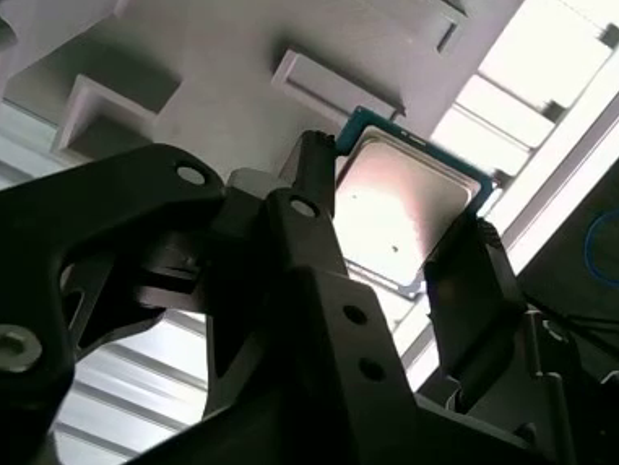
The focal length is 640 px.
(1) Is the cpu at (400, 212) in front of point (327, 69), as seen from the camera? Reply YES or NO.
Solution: YES
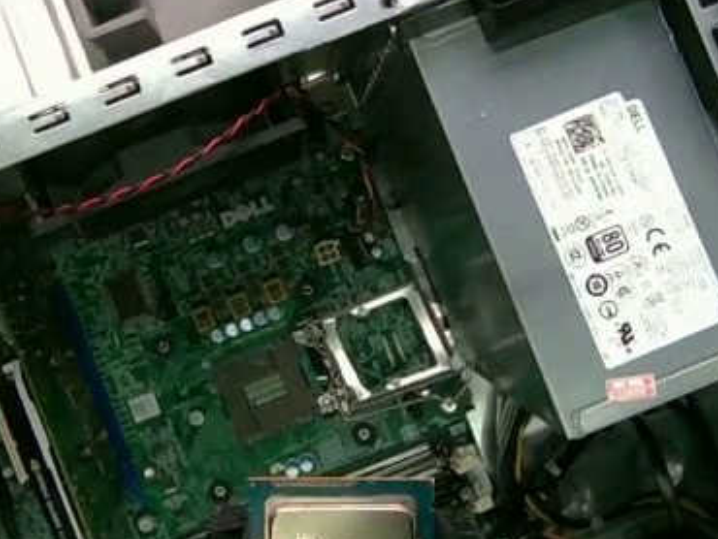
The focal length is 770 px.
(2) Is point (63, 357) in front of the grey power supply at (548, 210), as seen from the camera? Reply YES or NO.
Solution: NO
